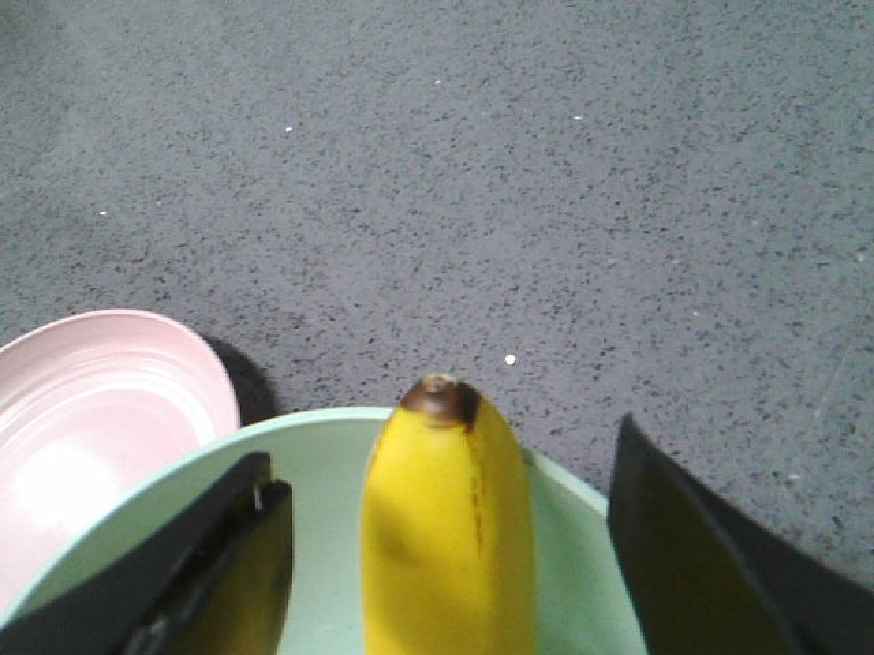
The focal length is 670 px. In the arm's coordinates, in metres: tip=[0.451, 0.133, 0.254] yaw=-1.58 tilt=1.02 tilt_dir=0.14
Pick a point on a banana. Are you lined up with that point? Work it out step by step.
Banana: pixel (447, 535)
Where the gripper would land if lowered straight down: (492, 561)
Error right in the picture ≈ -0.008 m
Error up in the picture ≈ 0.003 m
Picture right, in the arm's axes = (cos(yaw), sin(yaw)) = (cos(-1.58), sin(-1.58)) = (-0.009, -1.000)
Picture up, in the arm's axes = (-sin(yaw), cos(yaw)) = (1.000, -0.009)
Move = error right × picture right + error up × picture up = -0.008 × (-0.009, -1.000) + 0.003 × (1.000, -0.009) = (0.003, 0.008) m
New position = tip + move = (0.451, 0.133) + (0.003, 0.008) = (0.454, 0.141) m
Distance to move = √(0.003² + 0.008²) = 0.009 m
Lined up (within 0.02 m)? 0.009 < 0.02, so yes
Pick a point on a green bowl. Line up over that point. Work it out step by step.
Green bowl: pixel (320, 449)
Where the gripper would land if lowered straight down: (492, 561)
Error right in the picture ≈ -0.051 m
Error up in the picture ≈ 0.041 m
Picture right, in the arm's axes = (cos(yaw), sin(yaw)) = (cos(-1.58), sin(-1.58)) = (-0.009, -1.000)
Picture up, in the arm's axes = (-sin(yaw), cos(yaw)) = (1.000, -0.009)
Move = error right × picture right + error up × picture up = -0.051 × (-0.009, -1.000) + 0.041 × (1.000, -0.009) = (0.041, 0.051) m
New position = tip + move = (0.451, 0.133) + (0.041, 0.051) = (0.492, 0.184) m
Distance to move = √(0.041² + 0.051²) = 0.065 m
Lined up to begin with (within 0.02 m)? 0.065 ≥ 0.02, so no
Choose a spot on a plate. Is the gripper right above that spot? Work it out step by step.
Plate: pixel (111, 392)
Where the gripper would land if lowered straight down: (492, 561)
Error right in the picture ≈ -0.201 m
Error up in the picture ≈ 0.125 m
Picture right, in the arm's axes = (cos(yaw), sin(yaw)) = (cos(-1.58), sin(-1.58)) = (-0.009, -1.000)
Picture up, in the arm's axes = (-sin(yaw), cos(yaw)) = (1.000, -0.009)
Move = error right × picture right + error up × picture up = -0.201 × (-0.009, -1.000) + 0.125 × (1.000, -0.009) = (0.127, 0.200) m
New position = tip + move = (0.451, 0.133) + (0.127, 0.200) = (0.578, 0.333) m
Distance to move = √(0.127² + 0.200²) = 0.237 m
Lined up (within 0.02 m)? 0.237 ≥ 0.02, so no
